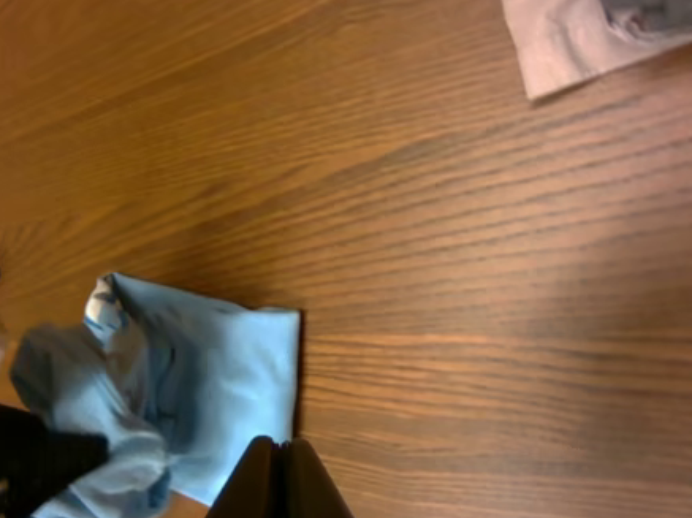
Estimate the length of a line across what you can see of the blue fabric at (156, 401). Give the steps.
Actual size ≈ 17.8 cm
Edge pixels: (152, 284), (161, 512)
Apparent size = √((161 - 152)² + (512 - 284)²) = 228 px
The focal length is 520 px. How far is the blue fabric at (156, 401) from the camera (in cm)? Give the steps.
Distance from the camera = focal length × actual size / apparent size = 520 × 17.8 / 228 = 40.6 cm
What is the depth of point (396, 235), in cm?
32.6
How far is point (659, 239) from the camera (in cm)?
25.4
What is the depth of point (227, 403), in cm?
39.6
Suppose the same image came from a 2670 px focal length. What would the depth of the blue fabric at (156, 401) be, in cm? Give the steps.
Distance from the camera = focal length × actual size / apparent size = 2670 × 17.8 / 228 = 208.4 cm
